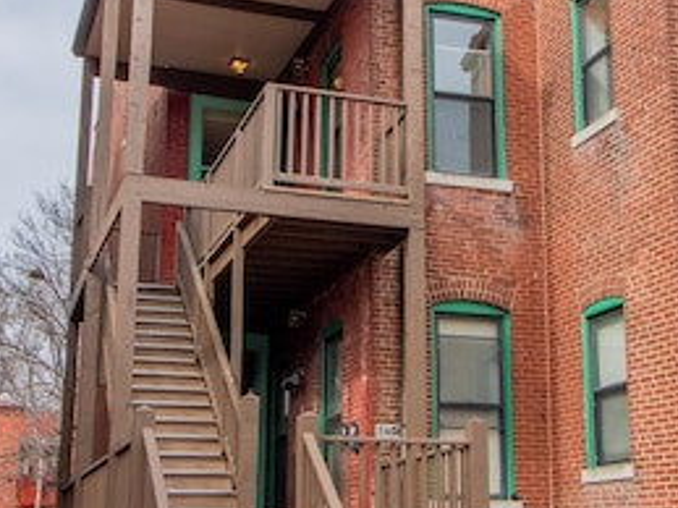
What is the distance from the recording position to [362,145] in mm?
12550

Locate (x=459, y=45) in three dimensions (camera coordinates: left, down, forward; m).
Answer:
(-1.43, -2.44, 12.97)

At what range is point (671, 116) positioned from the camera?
33.9 ft

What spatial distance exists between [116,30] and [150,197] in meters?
2.98

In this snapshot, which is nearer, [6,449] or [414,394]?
[414,394]

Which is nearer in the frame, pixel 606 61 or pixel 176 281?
pixel 606 61

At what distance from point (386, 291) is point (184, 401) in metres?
2.37

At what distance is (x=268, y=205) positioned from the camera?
10508 mm

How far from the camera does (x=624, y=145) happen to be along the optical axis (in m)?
11.1

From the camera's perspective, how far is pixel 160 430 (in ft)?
34.9

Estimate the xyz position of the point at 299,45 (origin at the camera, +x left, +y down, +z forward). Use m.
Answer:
(0.51, -2.83, 15.26)

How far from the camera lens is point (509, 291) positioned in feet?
40.2

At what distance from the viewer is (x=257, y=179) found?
10730mm

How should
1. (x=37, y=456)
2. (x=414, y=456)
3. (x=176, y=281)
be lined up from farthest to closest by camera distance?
1. (x=37, y=456)
2. (x=176, y=281)
3. (x=414, y=456)

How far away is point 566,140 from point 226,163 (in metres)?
3.81

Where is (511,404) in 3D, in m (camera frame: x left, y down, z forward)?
(-1.90, 1.65, 11.95)

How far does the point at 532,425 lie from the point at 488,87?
397 centimetres

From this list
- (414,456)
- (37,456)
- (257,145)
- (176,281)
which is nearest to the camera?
(414,456)

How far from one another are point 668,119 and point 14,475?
116 ft

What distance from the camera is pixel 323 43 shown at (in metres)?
14.5

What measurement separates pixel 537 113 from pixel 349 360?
12.1ft

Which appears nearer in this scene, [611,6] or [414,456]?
[414,456]

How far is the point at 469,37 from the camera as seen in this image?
1305 cm
